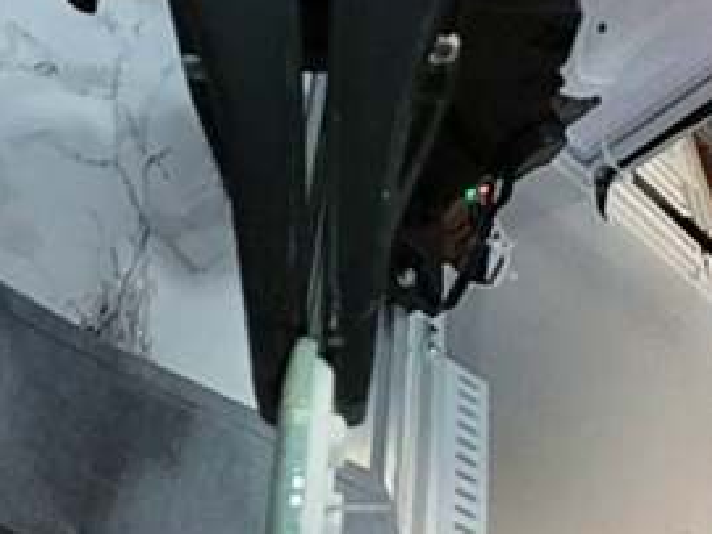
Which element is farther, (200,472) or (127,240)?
(127,240)

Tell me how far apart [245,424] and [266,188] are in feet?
0.968

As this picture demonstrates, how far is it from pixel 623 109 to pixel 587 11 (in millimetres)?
355

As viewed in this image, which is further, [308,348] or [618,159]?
[618,159]

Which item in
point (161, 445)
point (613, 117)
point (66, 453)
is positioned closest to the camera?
point (66, 453)

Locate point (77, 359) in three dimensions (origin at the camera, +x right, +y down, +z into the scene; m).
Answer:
(-0.109, 0.038, 0.342)

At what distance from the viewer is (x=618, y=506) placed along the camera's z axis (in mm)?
593

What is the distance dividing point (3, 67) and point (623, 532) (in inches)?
19.07

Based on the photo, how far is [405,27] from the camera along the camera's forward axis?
10.5 centimetres

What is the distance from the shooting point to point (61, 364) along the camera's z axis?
0.335 metres

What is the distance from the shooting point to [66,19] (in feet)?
1.410

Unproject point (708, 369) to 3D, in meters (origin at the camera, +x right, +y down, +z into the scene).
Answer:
(0.335, 0.102, 0.810)

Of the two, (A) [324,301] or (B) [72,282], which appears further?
(B) [72,282]

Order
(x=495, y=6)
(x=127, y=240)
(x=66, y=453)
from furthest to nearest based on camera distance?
(x=127, y=240)
(x=66, y=453)
(x=495, y=6)

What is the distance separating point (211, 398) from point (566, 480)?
28.4 centimetres

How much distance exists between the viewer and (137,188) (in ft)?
1.353

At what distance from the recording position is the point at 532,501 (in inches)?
20.84

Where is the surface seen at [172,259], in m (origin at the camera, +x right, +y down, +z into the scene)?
(-0.084, -0.003, 0.406)

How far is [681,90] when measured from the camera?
76.1 centimetres

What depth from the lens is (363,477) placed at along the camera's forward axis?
439mm

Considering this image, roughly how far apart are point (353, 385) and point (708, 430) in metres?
0.718

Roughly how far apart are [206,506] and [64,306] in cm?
10.0

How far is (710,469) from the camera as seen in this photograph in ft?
2.356
